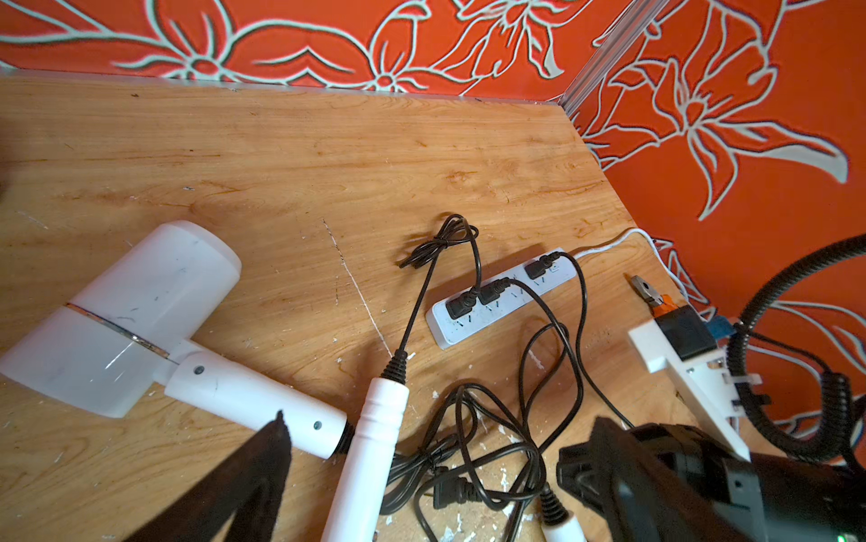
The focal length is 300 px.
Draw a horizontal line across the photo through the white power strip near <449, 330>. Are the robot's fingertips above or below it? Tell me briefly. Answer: In the photo, the robot's fingertips are below the white power strip near <449, 330>.
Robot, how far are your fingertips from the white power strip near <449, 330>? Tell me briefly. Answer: 0.222 metres.
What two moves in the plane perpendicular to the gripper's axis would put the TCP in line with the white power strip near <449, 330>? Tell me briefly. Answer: The gripper should go 0.012 metres right and 0.114 metres down.
